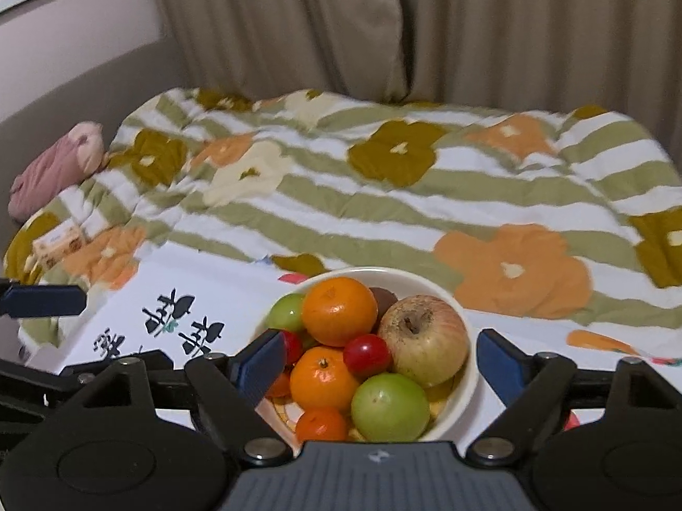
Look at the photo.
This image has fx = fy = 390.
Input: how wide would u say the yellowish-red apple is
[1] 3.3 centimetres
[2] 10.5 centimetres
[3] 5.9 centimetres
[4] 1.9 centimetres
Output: [3] 5.9 centimetres
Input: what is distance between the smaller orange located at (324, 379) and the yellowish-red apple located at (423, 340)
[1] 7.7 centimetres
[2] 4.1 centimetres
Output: [1] 7.7 centimetres
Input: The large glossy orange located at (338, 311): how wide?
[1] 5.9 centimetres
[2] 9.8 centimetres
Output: [1] 5.9 centimetres
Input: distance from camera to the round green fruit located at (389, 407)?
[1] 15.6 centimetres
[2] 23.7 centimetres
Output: [2] 23.7 centimetres
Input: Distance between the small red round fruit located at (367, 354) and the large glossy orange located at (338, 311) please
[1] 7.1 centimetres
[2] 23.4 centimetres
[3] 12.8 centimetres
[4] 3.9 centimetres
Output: [4] 3.9 centimetres
